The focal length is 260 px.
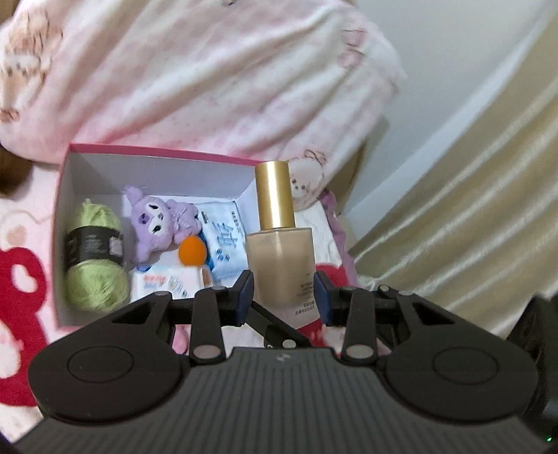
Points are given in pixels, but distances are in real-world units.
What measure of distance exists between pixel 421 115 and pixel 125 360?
0.871m

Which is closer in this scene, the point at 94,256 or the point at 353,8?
the point at 94,256

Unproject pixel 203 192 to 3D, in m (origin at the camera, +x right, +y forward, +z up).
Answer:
(-0.125, 0.399, 0.040)

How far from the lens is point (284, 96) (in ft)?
1.113

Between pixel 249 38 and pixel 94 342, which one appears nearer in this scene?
pixel 94 342

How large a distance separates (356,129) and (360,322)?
0.407 metres

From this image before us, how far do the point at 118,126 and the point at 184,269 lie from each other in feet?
0.659

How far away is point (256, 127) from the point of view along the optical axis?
35.5 cm

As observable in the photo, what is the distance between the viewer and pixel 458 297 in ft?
1.902

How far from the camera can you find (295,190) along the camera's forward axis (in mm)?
454

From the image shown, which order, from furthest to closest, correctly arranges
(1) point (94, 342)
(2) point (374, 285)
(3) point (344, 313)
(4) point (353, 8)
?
(2) point (374, 285) → (4) point (353, 8) → (3) point (344, 313) → (1) point (94, 342)

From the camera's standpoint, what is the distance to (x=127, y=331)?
2.45 inches

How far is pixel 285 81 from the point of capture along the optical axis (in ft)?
1.057

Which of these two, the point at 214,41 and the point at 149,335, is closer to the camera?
the point at 149,335

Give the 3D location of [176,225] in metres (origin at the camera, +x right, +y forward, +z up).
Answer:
(-0.141, 0.330, -0.009)

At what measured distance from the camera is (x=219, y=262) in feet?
1.161

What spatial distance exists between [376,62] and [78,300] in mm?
509

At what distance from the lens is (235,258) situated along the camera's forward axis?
0.374 m

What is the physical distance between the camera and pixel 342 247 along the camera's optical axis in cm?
52.9

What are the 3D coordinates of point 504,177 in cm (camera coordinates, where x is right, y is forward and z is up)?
(57.9, 49.2, 10.6)

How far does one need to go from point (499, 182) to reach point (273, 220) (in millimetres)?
674

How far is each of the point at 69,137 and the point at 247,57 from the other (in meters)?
0.254

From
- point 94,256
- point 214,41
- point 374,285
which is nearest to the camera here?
point 94,256
